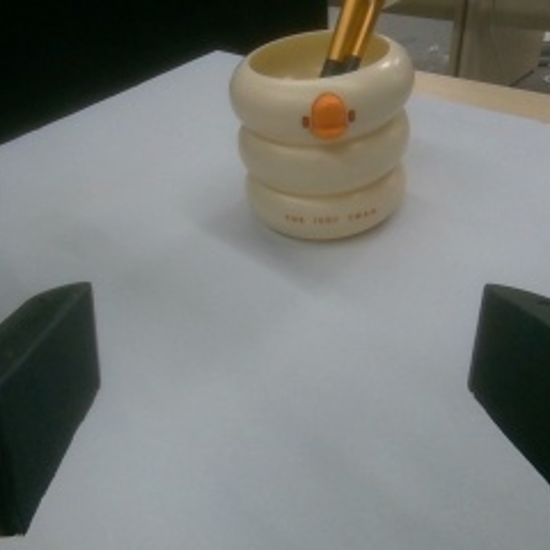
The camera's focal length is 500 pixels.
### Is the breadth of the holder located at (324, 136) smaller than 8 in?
yes

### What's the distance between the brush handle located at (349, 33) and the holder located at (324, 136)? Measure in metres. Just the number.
0.080

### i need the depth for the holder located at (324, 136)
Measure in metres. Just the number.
0.250

